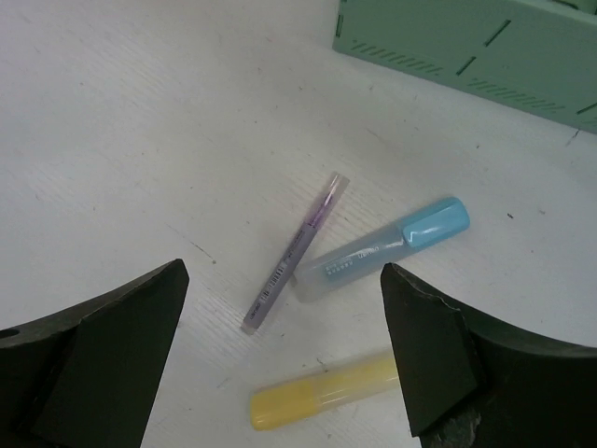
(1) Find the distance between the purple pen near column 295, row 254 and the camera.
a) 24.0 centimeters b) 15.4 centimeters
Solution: a) 24.0 centimeters
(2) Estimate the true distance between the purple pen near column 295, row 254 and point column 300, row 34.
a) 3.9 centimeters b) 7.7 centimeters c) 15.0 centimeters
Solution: c) 15.0 centimeters
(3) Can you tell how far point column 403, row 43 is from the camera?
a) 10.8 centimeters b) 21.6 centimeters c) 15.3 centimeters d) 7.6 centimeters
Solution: b) 21.6 centimeters
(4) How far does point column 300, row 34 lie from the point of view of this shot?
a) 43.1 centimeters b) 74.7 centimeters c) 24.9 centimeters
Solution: c) 24.9 centimeters
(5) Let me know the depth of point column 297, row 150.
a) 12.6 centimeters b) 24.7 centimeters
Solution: b) 24.7 centimeters
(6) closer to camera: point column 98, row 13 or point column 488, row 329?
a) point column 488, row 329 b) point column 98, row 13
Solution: a) point column 488, row 329
